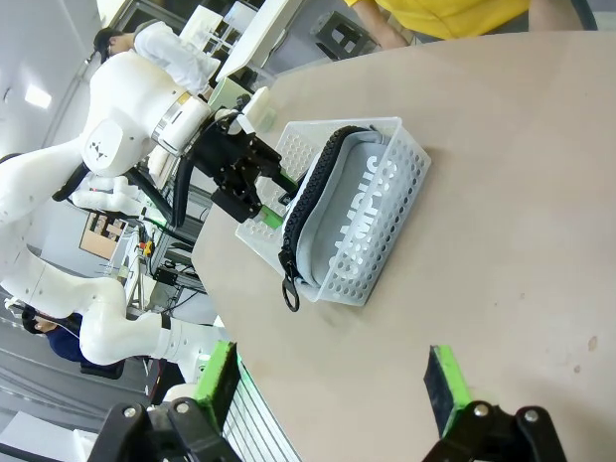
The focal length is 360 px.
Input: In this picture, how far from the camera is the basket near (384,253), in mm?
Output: 398 millimetres.
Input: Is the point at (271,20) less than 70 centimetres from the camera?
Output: No.
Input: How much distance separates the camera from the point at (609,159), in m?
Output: 0.225 metres.
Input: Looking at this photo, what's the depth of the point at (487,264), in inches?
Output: 11.8 inches.
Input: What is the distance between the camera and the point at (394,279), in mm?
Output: 382 millimetres.
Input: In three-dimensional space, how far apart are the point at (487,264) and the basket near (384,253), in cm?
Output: 12.6 centimetres.
